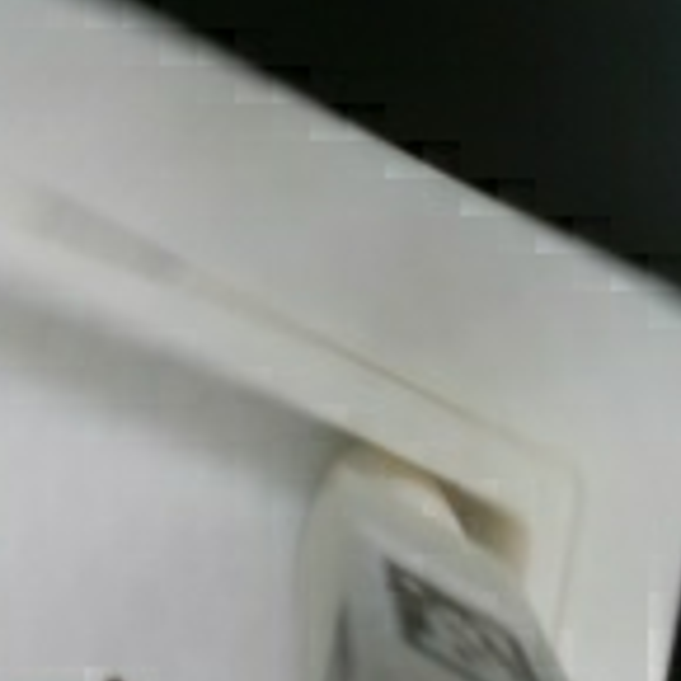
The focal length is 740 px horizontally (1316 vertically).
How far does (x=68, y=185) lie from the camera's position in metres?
0.11

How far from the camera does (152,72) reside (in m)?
0.11

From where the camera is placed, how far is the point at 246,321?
0.12 m

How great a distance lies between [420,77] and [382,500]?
1.98 inches

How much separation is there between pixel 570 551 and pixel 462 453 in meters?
0.02

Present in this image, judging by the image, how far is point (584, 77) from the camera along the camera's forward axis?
146 millimetres

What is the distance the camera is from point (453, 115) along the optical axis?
145 mm

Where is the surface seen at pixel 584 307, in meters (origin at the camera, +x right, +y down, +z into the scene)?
(0.040, -0.003, 0.120)

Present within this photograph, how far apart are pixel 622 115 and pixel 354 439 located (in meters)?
0.07

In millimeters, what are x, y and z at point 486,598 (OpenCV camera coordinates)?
(21, 21, 107)

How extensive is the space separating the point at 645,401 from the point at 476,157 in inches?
1.69

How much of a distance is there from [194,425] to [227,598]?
0.066 ft

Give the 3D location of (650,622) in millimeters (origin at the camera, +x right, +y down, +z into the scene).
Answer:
(54, 28, 125)

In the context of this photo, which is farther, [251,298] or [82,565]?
[82,565]

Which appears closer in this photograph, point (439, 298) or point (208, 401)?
point (439, 298)

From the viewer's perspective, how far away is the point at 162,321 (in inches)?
4.54

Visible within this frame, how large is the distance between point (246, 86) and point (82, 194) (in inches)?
1.02

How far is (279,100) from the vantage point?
114 millimetres

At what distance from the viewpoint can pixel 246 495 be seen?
14.4 cm

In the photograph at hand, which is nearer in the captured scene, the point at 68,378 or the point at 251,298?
the point at 251,298

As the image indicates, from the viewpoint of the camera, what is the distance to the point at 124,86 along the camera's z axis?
0.11 meters
